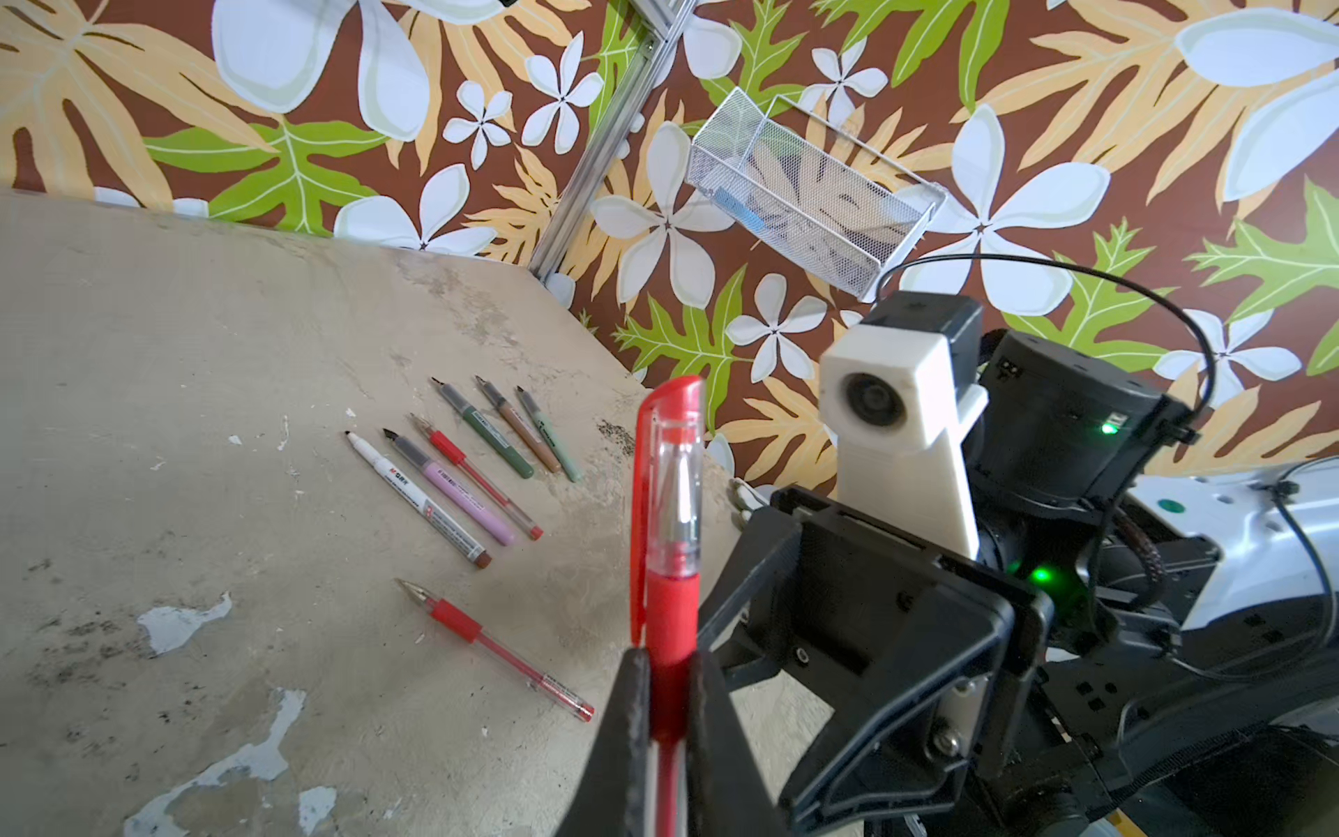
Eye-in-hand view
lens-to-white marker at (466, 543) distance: 31.4 cm
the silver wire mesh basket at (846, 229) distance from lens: 61.8 cm
